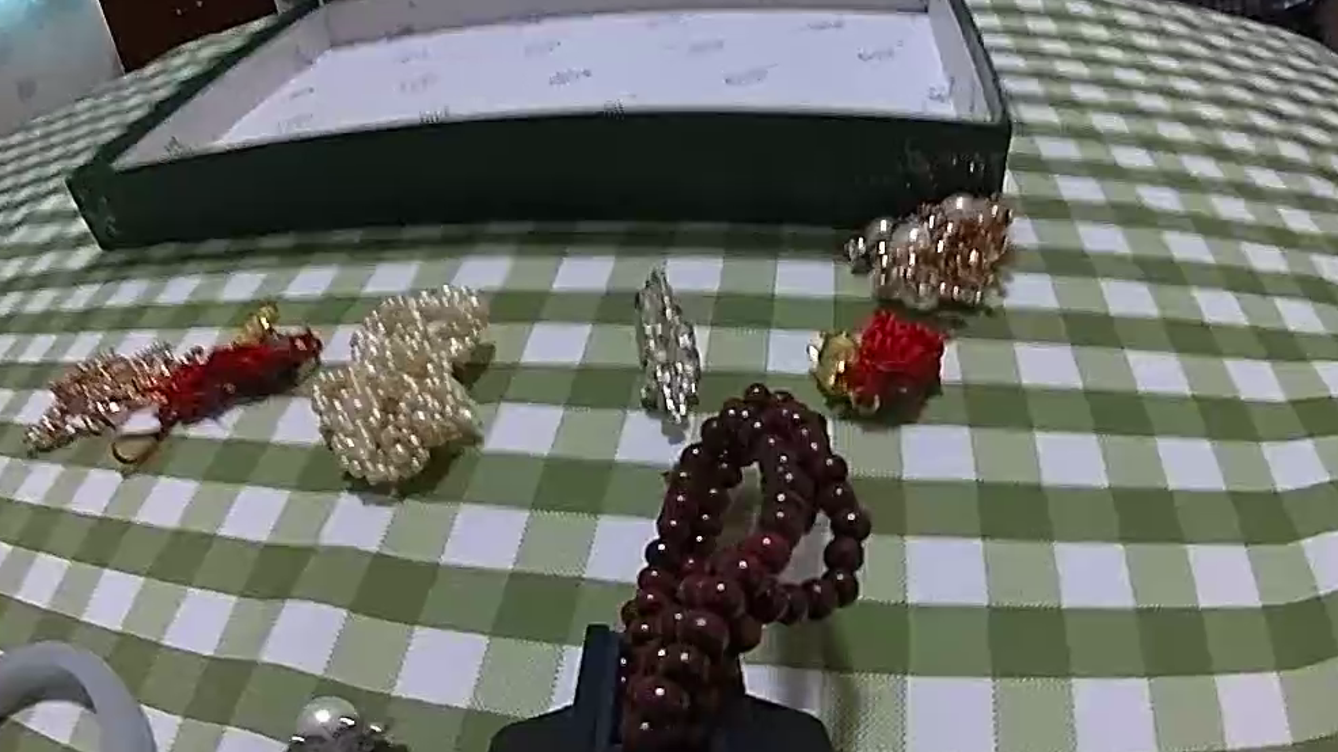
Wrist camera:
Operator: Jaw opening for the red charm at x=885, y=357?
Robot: 0.028 meters
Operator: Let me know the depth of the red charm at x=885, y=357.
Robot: 0.164 meters
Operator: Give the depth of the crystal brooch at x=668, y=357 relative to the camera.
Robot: 0.180 meters
